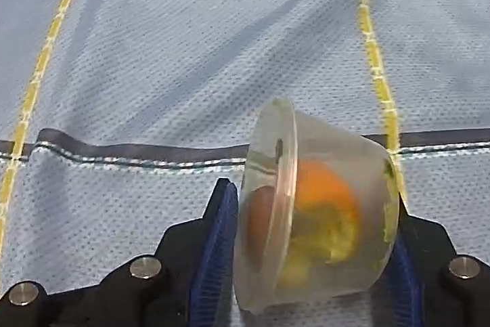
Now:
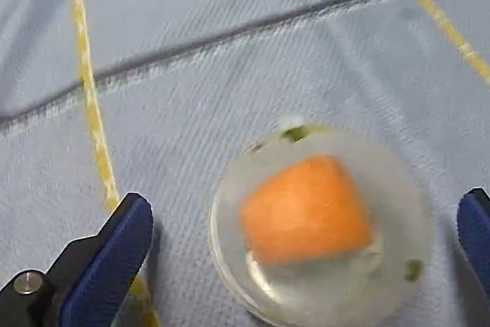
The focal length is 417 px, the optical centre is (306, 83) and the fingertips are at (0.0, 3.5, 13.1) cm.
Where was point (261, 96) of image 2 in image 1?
out of view
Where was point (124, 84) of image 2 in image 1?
[430, 154]
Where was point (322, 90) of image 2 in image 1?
out of view
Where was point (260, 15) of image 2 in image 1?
out of view
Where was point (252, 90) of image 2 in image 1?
out of view
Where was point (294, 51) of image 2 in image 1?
out of view
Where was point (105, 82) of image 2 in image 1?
[410, 145]
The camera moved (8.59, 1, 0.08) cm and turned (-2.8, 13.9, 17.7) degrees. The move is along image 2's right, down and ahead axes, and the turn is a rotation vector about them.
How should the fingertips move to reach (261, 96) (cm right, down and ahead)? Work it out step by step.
Same point in image 1: out of view, so can't triangulate
Estimated depth ≈ 15.6 cm
Right of the camera = (x - centre x) × depth / focal length = (261 - 306) × 15.6 / 417 = -1.7 cm
Down from the camera = (y - centre y) × depth / focal length = (96 - 83) × 15.6 / 417 = 0.5 cm
From the fingertips = (right, down, depth) - fingertips = (-1.7, 0.5, 15.6) - (0.0, 3.5, 13.1) = (-1.7, -3.0, 2.5) cm
Between the fingers? no
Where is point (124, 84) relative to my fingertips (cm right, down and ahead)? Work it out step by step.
Same point in image 1: (430, 154)
Lens distortion: too large to triangulate
Estimated depth ≈ 15.3 cm
Right of the camera ≈ -7.2 cm
Down from the camera ≈ 0.1 cm
From the fingertips = (right, down, depth) - fingertips = (-7.2, 0.1, 15.3) - (0.0, 3.5, 13.1) = (-7.2, -3.4, 2.2) cm
Between the fingers? no
